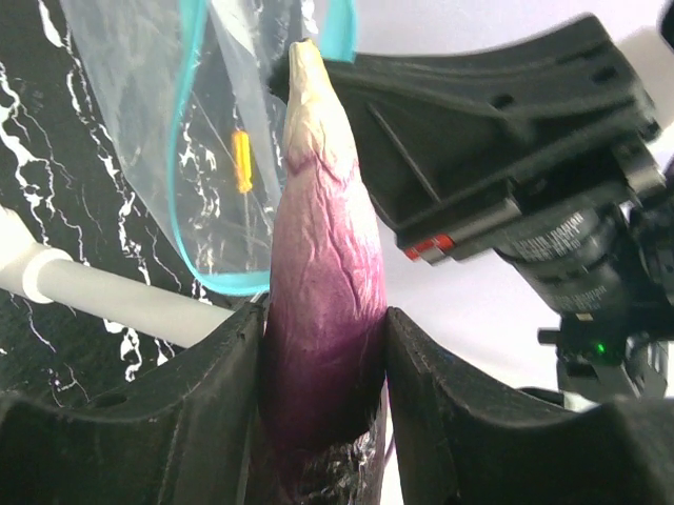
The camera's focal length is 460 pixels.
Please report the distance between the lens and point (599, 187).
16.1cm
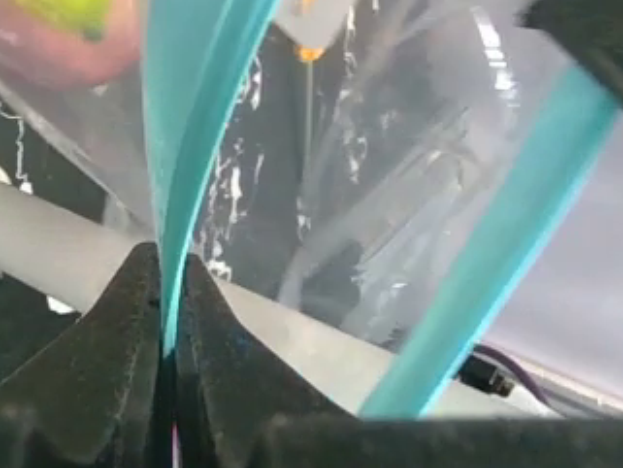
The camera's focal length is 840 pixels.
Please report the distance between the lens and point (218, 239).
48.3cm
